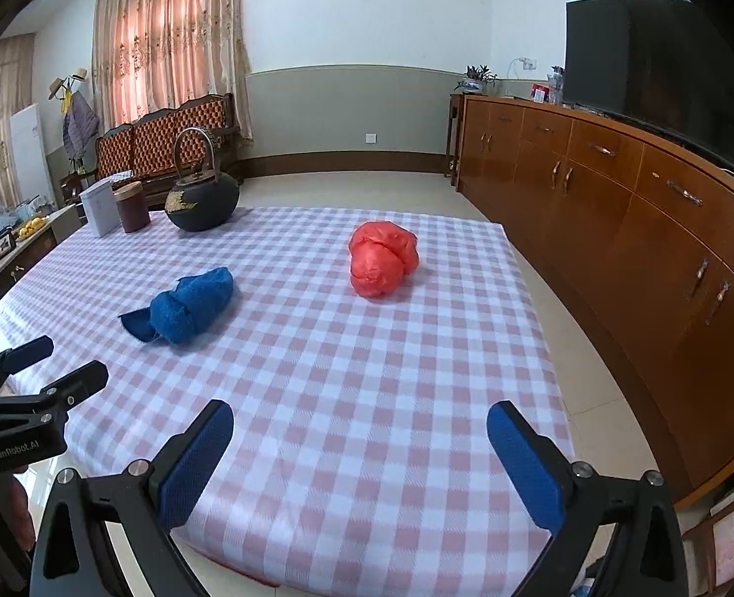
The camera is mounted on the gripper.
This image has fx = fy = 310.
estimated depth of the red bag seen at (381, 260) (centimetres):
31.1
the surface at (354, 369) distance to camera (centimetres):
24.5
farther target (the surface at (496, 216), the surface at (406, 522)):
surface at (496, 216)
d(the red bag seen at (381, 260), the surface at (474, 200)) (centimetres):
182.8
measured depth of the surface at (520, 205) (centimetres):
132.6
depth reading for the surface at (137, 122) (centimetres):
183.7
